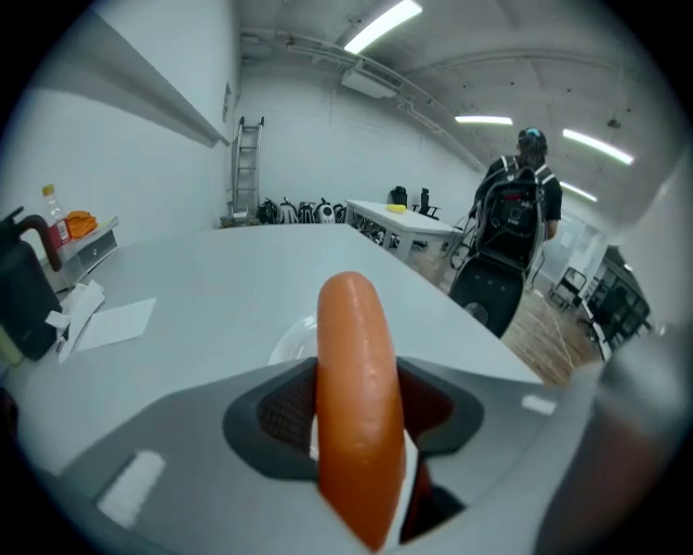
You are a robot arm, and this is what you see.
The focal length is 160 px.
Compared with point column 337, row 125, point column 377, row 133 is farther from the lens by 0.39m.
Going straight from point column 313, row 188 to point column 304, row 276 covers 3.18m.
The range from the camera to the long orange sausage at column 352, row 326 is 0.08m.
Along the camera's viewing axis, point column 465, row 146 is 3.29m out.
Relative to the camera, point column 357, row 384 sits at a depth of 0.07m.
